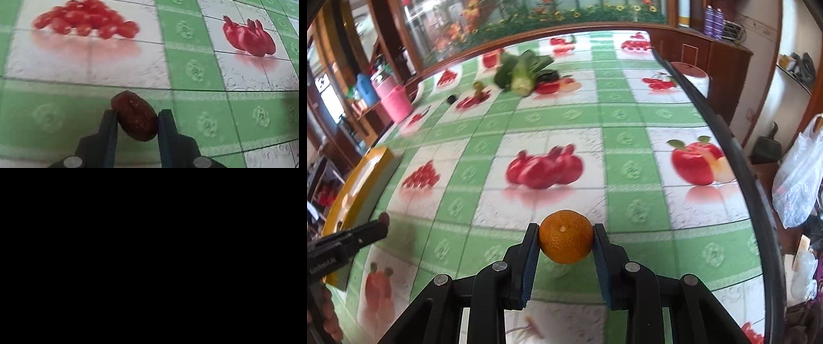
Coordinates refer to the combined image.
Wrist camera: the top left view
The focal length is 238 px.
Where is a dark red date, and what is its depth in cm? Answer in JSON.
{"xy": [135, 116], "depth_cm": 11.6}
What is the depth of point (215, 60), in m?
0.230
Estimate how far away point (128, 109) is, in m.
0.119
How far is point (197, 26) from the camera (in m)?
0.250
